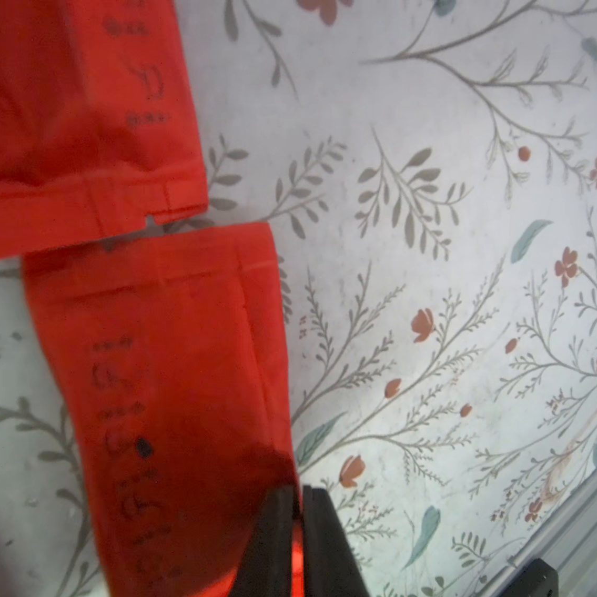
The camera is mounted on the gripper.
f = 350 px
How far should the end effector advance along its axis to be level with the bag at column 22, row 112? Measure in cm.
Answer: 0.6 cm
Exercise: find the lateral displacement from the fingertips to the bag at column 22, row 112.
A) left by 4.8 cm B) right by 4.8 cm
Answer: A)
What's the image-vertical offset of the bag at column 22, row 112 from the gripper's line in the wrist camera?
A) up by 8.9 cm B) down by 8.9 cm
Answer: A)
